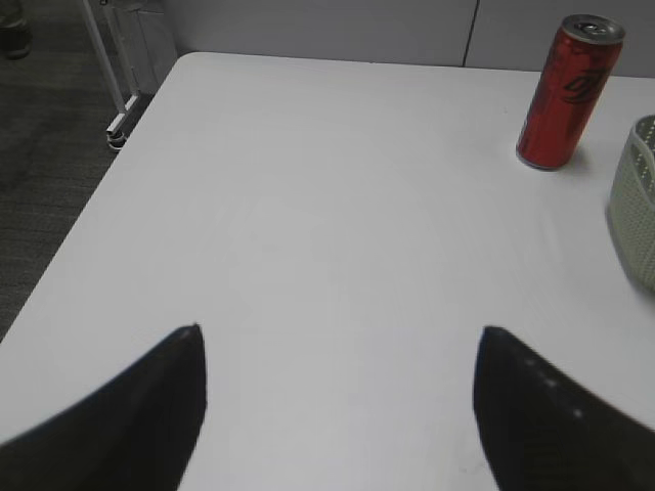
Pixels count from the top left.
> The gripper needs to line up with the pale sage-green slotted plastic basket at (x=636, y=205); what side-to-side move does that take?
Seen from the wrist camera, the pale sage-green slotted plastic basket at (x=636, y=205) is offset from the fingertips by 246mm right.
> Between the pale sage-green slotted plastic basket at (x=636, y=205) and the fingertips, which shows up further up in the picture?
In the picture, the pale sage-green slotted plastic basket at (x=636, y=205) appears further up.
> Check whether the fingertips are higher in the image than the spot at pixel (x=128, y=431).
Yes.
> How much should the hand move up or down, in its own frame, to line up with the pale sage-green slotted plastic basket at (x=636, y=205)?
The TCP, moving up or down in gripper coordinates to center on the pale sage-green slotted plastic basket at (x=636, y=205), needs to go 52mm down.
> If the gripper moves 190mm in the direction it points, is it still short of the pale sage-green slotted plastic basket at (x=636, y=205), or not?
yes
